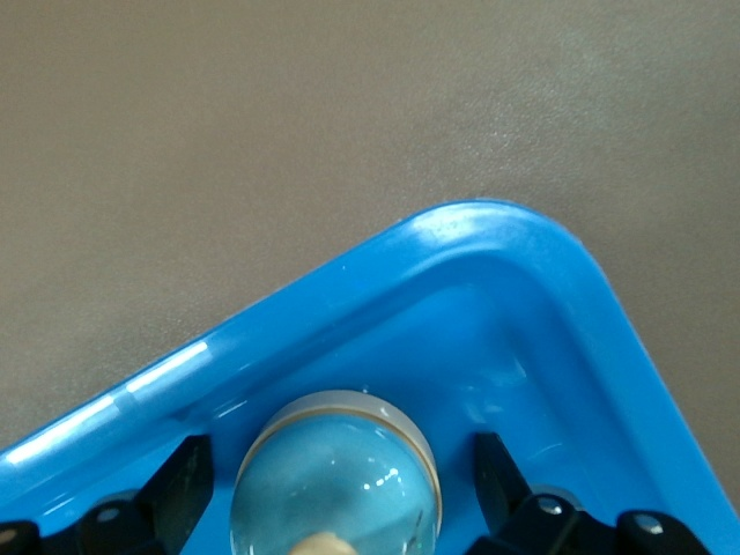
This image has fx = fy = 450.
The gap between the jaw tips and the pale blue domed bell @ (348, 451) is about 0.051 metres.
